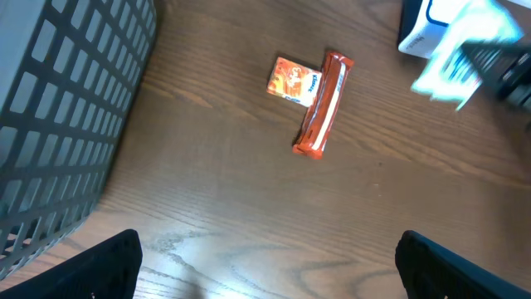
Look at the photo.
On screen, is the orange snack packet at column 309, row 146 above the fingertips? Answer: yes
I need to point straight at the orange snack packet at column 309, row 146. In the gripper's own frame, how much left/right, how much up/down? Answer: right by 6.5 cm and down by 10.8 cm
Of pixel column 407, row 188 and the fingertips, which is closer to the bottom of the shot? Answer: the fingertips
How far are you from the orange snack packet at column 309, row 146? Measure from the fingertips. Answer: 33.3 cm
